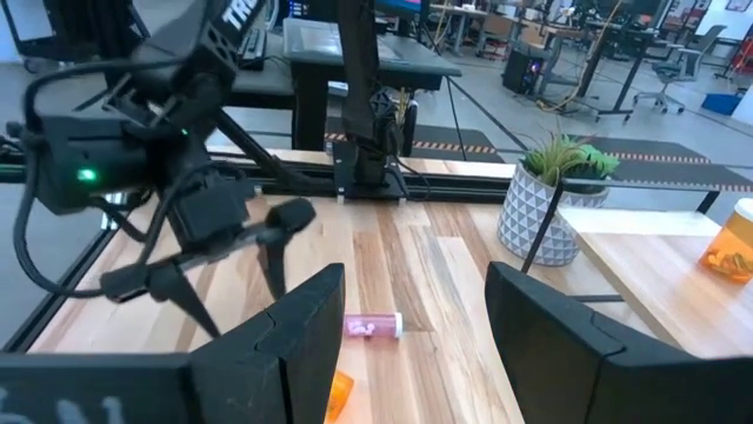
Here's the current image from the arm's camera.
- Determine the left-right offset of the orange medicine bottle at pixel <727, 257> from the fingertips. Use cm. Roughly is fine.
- Roughly 30 cm to the right for the orange medicine bottle at pixel <727, 257>.
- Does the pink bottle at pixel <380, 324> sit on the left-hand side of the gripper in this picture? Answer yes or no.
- yes
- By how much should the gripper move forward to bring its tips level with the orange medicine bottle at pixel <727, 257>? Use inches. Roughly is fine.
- 8 in more.
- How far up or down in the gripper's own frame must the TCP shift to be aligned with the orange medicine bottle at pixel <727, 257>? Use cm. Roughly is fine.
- The up/down move of the end effector in its own frame that lines it up with the orange medicine bottle at pixel <727, 257> is 10 cm down.
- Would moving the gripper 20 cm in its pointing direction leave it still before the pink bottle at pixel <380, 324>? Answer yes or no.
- yes
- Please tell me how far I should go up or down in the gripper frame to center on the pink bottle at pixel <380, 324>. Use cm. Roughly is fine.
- In gripper coordinates, the vertical correction needed to align with the pink bottle at pixel <380, 324> is 21 cm down.
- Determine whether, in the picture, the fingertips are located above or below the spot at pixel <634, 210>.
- In the picture, the fingertips are below the spot at pixel <634, 210>.
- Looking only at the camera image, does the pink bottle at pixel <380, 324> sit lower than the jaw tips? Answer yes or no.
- Yes.
